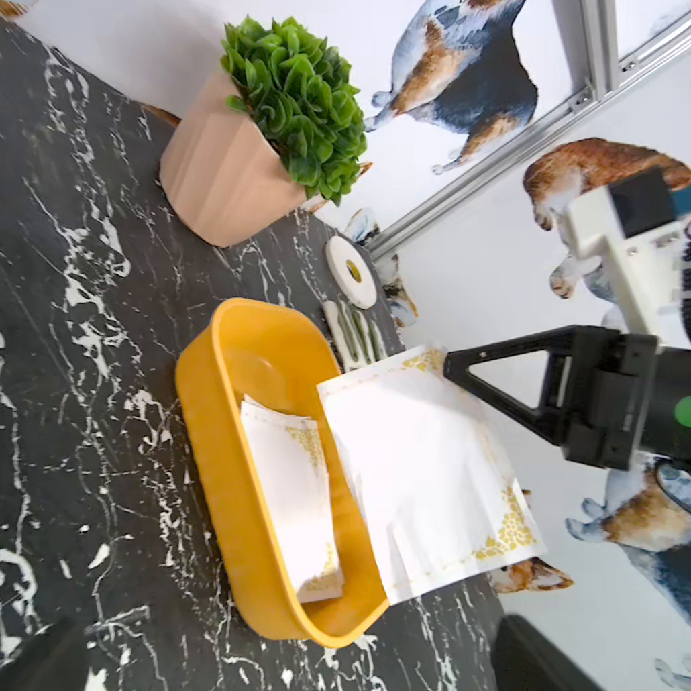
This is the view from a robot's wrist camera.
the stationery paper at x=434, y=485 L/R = right
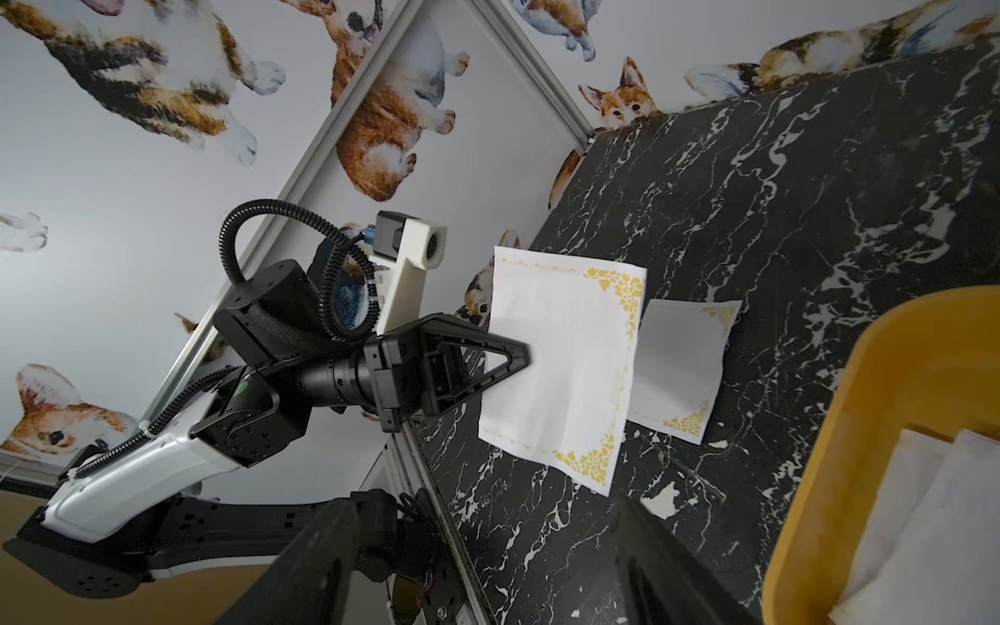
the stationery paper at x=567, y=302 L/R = right
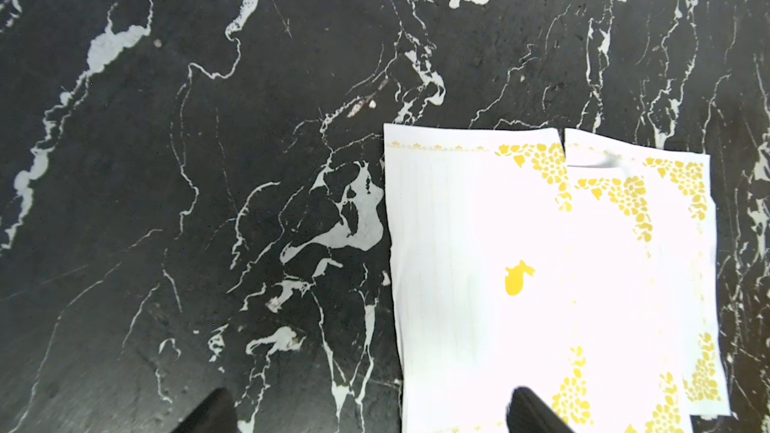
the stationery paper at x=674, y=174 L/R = right
